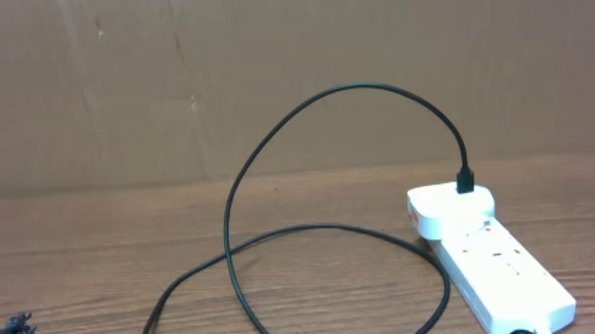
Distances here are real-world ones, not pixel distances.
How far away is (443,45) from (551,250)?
271mm

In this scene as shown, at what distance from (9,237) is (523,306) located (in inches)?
22.69

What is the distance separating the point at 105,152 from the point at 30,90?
0.420 ft

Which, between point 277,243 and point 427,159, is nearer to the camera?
point 277,243

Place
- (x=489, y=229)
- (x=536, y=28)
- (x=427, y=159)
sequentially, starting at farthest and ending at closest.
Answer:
(x=427, y=159), (x=536, y=28), (x=489, y=229)

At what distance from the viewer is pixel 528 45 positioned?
558 millimetres

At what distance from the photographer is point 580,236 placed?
0.430 metres

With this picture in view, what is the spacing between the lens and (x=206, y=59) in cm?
58.6

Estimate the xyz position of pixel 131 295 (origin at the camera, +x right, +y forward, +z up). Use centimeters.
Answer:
(-15.6, 42.0, -12.1)

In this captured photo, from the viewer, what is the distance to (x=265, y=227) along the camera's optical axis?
0.510 metres

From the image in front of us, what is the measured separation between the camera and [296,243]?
1.550ft

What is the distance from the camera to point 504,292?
1.103ft

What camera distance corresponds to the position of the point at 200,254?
0.472 m

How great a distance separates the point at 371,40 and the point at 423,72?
0.077 metres

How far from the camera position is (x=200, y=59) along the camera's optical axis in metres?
0.587

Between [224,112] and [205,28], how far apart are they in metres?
0.108

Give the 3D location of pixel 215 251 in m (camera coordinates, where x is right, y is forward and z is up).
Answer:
(-0.087, 0.475, -0.089)

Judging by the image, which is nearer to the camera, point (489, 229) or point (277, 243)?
point (489, 229)

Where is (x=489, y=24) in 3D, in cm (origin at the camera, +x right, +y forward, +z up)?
(22.6, 55.1, 16.7)

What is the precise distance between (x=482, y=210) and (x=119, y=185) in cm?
50.3

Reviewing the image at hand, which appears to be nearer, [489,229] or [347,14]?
[489,229]

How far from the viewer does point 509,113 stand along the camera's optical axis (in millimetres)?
592

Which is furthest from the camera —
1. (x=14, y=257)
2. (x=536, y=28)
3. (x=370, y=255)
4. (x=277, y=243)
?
(x=536, y=28)
